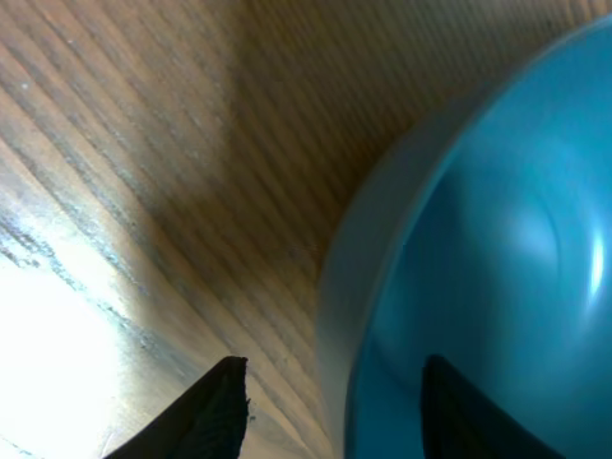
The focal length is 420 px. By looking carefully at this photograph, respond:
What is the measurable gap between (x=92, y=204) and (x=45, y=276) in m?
0.02

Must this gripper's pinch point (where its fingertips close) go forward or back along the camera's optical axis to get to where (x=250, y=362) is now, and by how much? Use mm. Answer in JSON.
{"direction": "forward", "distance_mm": 40}

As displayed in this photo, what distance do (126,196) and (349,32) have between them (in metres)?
0.08

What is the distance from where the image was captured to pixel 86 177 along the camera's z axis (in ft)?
0.36

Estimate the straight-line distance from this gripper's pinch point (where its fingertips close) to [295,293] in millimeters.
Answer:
44

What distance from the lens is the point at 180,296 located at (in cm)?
12.4

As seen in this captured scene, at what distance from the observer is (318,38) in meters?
0.13

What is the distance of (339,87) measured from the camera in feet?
0.43

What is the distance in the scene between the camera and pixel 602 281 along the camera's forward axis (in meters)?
0.17

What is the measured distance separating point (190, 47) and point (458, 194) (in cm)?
9.8

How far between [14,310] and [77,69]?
64 mm

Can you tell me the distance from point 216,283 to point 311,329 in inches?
1.44

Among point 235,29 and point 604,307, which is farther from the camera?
point 604,307

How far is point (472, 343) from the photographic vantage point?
158 millimetres

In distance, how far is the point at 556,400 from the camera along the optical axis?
16.6cm

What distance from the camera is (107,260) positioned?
116mm

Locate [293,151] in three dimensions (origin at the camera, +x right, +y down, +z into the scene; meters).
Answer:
(-0.004, -0.024, 0.129)

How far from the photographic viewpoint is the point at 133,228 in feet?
0.38

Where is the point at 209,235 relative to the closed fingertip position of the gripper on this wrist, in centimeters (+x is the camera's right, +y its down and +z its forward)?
(-3.2, -3.2, 2.9)

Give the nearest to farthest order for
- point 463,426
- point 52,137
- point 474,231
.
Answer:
1. point 463,426
2. point 52,137
3. point 474,231

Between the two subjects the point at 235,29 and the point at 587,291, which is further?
the point at 587,291

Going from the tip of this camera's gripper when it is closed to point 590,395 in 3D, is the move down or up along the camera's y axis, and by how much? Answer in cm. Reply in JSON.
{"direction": "down", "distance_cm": 3.5}

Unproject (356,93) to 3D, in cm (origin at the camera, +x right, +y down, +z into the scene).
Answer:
(1.6, -4.4, 13.3)

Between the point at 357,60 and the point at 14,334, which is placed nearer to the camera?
the point at 14,334

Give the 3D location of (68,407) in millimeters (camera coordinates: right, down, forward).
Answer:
(-67, 50, 118)

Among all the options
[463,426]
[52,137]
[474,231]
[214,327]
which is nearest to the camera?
[463,426]
